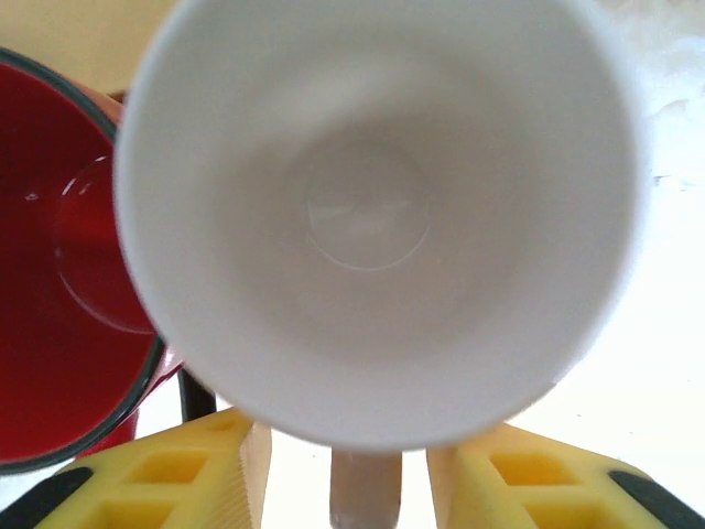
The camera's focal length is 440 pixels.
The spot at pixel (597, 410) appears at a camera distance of 17 cm.
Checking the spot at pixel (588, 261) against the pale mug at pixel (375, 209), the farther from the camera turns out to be the pale mug at pixel (375, 209).
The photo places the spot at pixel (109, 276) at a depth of 17 cm.
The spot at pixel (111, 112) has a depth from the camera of 9 cm.
